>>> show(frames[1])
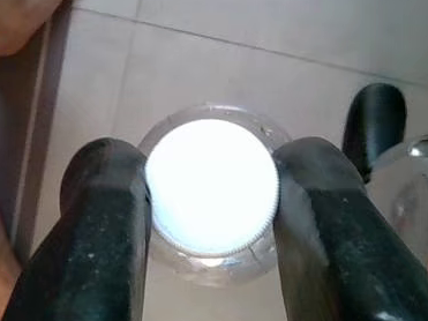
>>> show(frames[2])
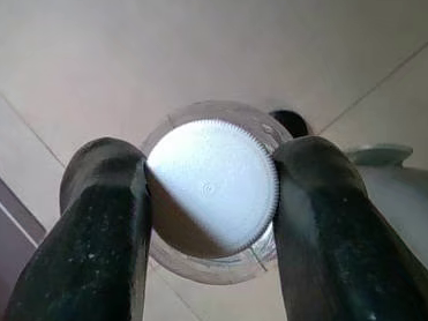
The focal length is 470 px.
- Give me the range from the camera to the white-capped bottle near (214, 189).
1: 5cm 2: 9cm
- 2: 9cm
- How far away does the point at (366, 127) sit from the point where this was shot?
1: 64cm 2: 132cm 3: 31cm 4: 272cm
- 1: 64cm
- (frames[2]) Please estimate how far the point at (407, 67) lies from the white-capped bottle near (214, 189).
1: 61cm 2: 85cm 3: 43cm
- 1: 61cm
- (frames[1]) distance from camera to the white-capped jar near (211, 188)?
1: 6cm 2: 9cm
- 2: 9cm
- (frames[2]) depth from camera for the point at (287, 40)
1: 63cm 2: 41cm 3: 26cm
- 1: 63cm
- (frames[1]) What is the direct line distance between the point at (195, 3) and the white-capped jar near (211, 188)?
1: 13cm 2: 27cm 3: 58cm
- 3: 58cm
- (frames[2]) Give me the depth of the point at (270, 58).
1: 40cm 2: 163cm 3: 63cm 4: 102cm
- 3: 63cm
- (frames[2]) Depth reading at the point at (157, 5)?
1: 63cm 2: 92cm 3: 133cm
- 1: 63cm
